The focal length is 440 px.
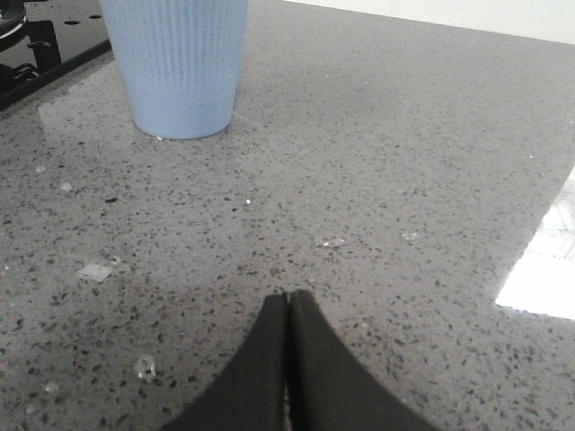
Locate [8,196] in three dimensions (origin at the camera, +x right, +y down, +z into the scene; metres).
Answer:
(-0.121, -0.004, 0.190)

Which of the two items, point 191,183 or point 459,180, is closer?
point 191,183

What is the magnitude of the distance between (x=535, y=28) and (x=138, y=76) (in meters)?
0.441

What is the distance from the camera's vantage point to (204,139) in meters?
0.244

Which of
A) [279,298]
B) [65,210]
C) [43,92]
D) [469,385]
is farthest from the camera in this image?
[43,92]

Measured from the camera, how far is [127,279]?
6.30 inches

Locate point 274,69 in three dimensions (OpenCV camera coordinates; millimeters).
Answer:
(-13, -104, 337)

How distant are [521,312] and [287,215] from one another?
10.1cm

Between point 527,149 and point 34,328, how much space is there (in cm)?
27.3

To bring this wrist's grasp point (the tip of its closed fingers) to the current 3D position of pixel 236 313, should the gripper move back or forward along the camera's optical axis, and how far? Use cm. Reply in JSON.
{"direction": "forward", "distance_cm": 3.6}

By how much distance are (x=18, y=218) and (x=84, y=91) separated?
0.124 meters

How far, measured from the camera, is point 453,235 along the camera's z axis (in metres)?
0.199

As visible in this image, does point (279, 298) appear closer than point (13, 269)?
Yes

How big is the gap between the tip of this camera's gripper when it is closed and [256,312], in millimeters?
40

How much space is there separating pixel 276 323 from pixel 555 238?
168 millimetres

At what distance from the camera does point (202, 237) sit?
0.182 metres

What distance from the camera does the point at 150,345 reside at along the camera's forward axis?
0.140m

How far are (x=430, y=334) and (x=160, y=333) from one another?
92mm

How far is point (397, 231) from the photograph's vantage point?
0.198 metres

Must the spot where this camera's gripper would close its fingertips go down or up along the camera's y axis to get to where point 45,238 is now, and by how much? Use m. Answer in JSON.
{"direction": "up", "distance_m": 0.019}

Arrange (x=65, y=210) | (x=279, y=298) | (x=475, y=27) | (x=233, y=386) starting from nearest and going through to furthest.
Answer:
(x=233, y=386)
(x=279, y=298)
(x=65, y=210)
(x=475, y=27)

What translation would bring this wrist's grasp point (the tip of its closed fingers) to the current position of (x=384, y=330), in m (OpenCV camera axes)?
(0.032, 0.012, 0.037)

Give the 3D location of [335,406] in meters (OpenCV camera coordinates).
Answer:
(0.007, 0.030, 0.066)

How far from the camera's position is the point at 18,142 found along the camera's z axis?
0.223m

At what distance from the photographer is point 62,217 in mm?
182

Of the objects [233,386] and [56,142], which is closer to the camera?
[233,386]

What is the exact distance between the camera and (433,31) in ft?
1.514
